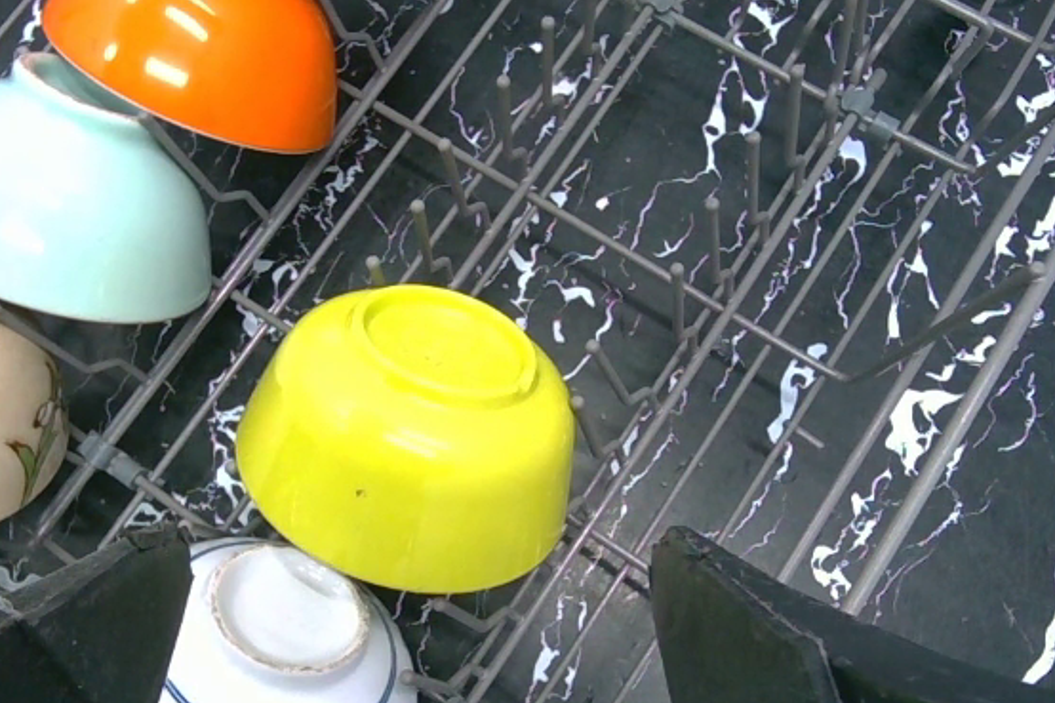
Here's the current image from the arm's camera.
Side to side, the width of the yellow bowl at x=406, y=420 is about 10cm.
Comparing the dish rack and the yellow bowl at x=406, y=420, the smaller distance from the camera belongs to the yellow bowl.
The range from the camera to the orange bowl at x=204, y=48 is 29cm.
